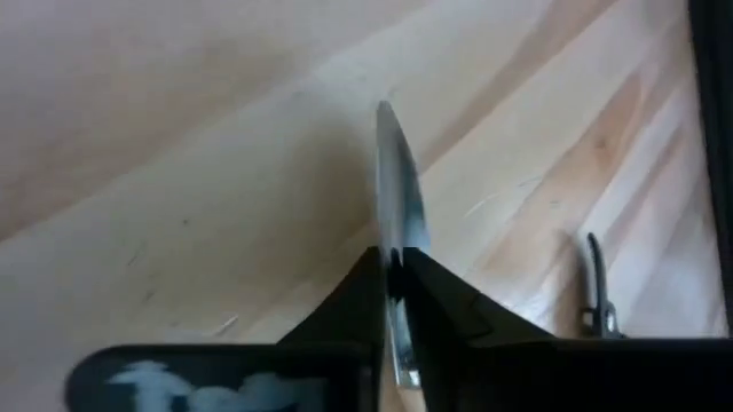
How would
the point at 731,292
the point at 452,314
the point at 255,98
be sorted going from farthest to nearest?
the point at 731,292
the point at 255,98
the point at 452,314

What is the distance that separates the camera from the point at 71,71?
0.068 metres

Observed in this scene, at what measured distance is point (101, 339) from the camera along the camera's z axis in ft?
0.242

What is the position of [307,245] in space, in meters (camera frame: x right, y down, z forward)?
(-0.015, 0.011, 0.099)

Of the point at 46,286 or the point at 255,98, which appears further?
the point at 255,98

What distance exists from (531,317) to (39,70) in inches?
7.24

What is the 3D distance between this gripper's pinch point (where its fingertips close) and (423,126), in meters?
0.046

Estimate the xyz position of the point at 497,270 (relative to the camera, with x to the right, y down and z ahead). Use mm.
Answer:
(53, 27, 150)

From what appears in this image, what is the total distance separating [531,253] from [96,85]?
0.533 ft

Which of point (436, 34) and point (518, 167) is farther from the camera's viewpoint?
point (518, 167)

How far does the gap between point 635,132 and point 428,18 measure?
0.178 meters

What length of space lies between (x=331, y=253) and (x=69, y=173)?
0.200 ft

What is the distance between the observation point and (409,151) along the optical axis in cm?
11.4

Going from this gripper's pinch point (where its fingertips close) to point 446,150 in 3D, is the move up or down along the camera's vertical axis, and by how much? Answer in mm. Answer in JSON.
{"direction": "up", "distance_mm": 37}

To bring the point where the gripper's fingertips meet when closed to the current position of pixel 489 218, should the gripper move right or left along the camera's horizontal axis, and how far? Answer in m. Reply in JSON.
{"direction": "right", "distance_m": 0.038}

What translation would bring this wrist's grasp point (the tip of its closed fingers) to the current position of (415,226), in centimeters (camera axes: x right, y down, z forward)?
(0.5, -1.2, 0.5)

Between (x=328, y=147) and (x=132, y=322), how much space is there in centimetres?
6.1

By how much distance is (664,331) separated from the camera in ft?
0.918

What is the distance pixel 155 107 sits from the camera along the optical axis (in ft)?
0.252

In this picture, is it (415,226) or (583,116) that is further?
(583,116)

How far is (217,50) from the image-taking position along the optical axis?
3.26 inches

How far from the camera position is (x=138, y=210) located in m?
0.076

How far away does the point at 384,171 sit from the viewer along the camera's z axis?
107mm

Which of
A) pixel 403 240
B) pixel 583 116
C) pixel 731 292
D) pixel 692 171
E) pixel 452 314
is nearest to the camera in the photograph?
pixel 452 314

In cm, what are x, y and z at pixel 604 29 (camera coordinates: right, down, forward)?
(12.4, -9.1, 19.1)

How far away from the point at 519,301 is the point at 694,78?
260mm

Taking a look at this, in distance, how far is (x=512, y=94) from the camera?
0.148 metres
